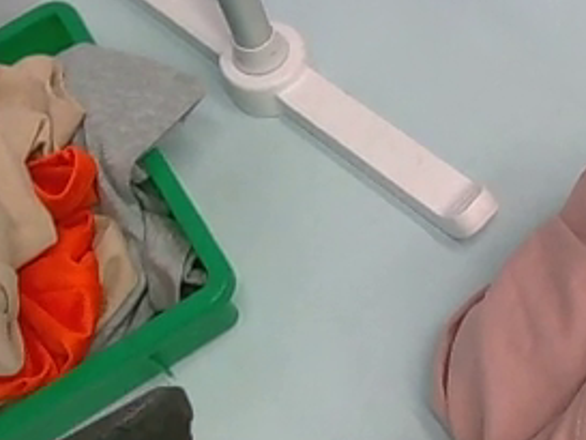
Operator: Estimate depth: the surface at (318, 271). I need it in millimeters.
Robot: It's about 499 millimeters away.
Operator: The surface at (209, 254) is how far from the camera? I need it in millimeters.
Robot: Roughly 453 millimeters.
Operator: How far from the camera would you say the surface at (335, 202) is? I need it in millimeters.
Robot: Estimated at 517 millimeters.
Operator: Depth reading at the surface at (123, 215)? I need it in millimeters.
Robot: I'd estimate 485 millimeters.
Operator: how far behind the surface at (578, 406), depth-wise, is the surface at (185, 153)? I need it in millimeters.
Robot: Looks like 211 millimeters.
